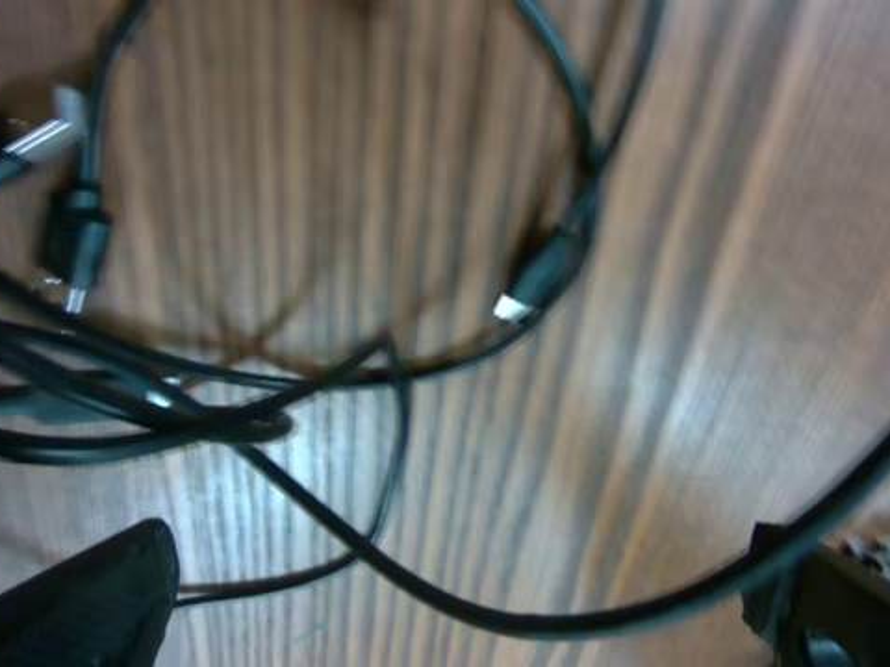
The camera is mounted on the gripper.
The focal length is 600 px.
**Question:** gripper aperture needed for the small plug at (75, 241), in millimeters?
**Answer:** 14 millimeters

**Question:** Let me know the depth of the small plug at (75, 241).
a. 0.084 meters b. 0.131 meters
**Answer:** b

